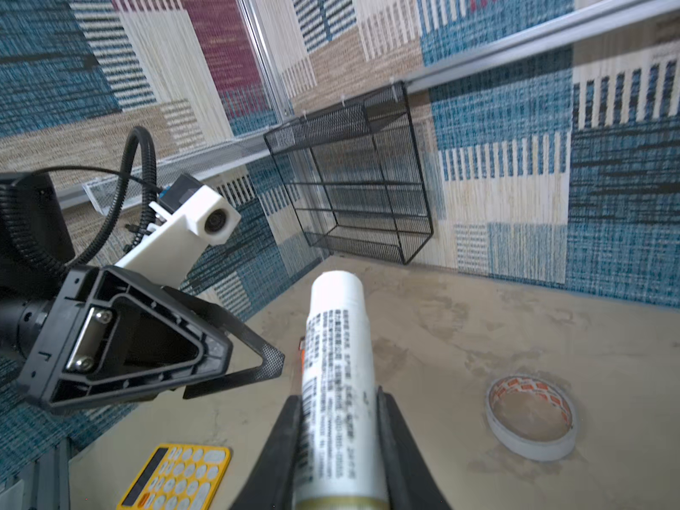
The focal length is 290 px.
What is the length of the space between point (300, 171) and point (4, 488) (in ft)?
2.799

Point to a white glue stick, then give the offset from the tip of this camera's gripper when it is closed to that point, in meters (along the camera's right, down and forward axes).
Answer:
(337,336), offset (0.001, -0.024, 0.001)

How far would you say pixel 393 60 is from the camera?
1.795 ft

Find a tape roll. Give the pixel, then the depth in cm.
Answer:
(529, 415), 35.3 cm

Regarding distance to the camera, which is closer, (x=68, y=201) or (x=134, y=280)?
(x=134, y=280)

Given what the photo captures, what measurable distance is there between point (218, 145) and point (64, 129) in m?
0.265

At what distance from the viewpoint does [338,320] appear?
101mm

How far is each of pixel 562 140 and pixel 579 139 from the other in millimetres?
20

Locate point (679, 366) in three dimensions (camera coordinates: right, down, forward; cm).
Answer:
(41.2, 12.6, 35.1)

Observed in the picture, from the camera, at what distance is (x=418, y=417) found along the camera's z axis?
392 mm

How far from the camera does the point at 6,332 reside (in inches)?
7.04

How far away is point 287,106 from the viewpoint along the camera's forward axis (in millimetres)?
791

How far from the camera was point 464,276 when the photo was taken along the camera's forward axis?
0.629m

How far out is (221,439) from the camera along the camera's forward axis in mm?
457

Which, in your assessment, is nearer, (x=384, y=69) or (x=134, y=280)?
(x=134, y=280)

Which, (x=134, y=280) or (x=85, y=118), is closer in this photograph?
(x=134, y=280)

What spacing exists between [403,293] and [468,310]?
14.2 centimetres

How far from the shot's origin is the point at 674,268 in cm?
42.2

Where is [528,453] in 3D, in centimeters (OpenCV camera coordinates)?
(20.4, 20.0, 31.2)
